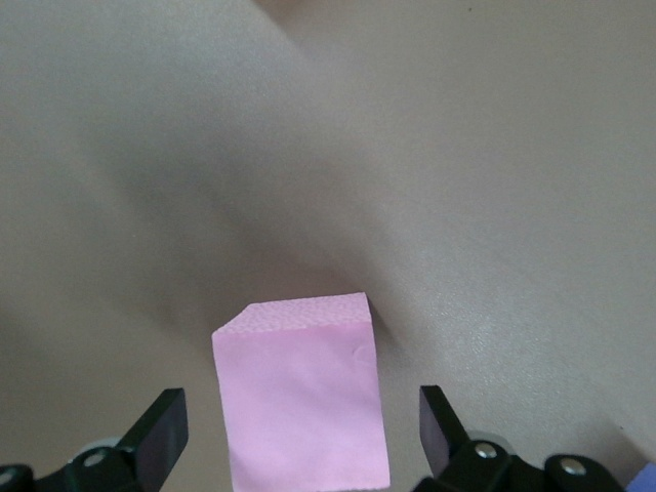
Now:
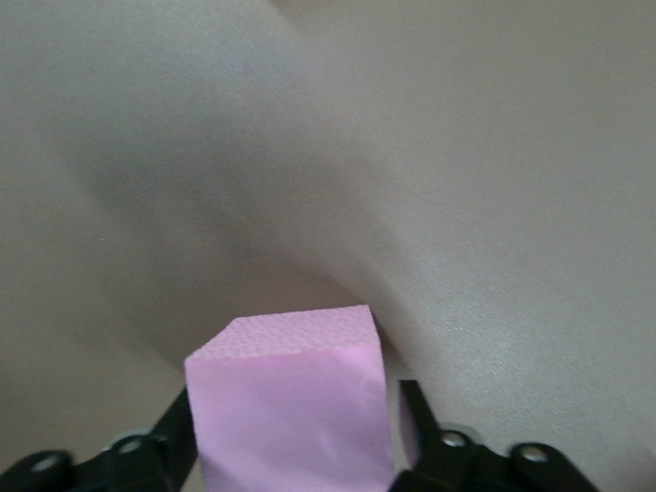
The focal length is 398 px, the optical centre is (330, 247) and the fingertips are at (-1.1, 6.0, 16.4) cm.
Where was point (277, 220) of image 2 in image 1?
[285, 219]
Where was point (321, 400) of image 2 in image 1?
[323, 367]
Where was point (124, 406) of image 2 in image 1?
[152, 378]
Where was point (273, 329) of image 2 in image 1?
[283, 312]
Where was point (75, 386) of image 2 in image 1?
[110, 361]
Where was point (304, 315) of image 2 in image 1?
[310, 301]
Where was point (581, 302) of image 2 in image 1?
[553, 291]
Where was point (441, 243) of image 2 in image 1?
[429, 239]
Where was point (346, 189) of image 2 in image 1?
[346, 191]
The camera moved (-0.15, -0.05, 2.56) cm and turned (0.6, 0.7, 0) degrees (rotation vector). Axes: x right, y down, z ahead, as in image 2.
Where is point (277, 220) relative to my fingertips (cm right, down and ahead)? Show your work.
In image 1: (285, 219)
Lens distortion: small
With the camera's turn undone = (285, 219) rotated by (-0.6, -0.7, 0) degrees = (280, 223)
Shift in x = 280 - 277 = 3 px, too small to triangulate
Depth by eye ≈ 17.5 cm
Right of the camera = (x - centre x) × depth / focal length = (277 - 330) × 17.5 / 398 = -2.3 cm
Down from the camera = (y - centre y) × depth / focal length = (220 - 247) × 17.5 / 398 = -1.2 cm
From the fingertips = (right, down, depth) - fingertips = (-2.3, -1.2, 17.5) - (-1.1, 6.0, 16.4) = (-1.2, -7.2, 1.1) cm
Between the fingers? no
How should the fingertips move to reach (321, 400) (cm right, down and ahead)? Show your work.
In image 1: (323, 367)
Lens distortion: small
With the camera's turn undone = (323, 367) rotated by (-0.6, -0.7, 0) degrees = (318, 372)
Shift in y = 372 - 400 = -28 px
Pixels from centre = 372 - 247 = 125 px
Depth = (focal length × move down - pixels from centre × move ahead) / shift = (398 × (-0.05) - 125 × 2.56) / (-28) = (-19.9 - 320) / (-28) = -339.9 / (-28) = 12.1 cm
Right of the camera = (x - centre x) × depth / focal length = (321 - 330) × 12.1 / 398 = -0.3 cm
Down from the camera = (y - centre y) × depth / focal length = (400 - 247) × 12.1 / 398 = 4.7 cm
From the fingertips = (right, down, depth) - fingertips = (-0.3, 4.7, 12.1) - (-1.1, 6.0, 16.4) = (0.8, -1.3, -4.3) cm
Between the fingers? maybe
